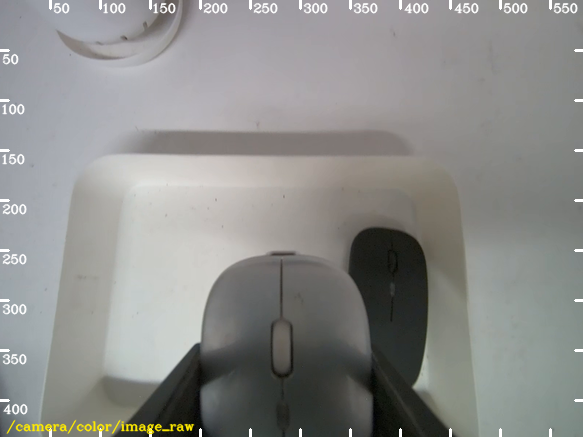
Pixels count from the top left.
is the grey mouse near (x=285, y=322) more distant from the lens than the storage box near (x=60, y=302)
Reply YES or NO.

NO

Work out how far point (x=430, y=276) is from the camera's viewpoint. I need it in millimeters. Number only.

198

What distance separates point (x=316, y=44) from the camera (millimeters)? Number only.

232

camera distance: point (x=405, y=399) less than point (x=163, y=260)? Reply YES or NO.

YES

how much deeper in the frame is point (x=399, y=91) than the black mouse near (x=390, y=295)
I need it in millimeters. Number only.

50

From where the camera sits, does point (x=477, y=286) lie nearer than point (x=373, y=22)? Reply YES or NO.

YES

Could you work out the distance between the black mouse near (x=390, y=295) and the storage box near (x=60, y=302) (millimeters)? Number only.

231

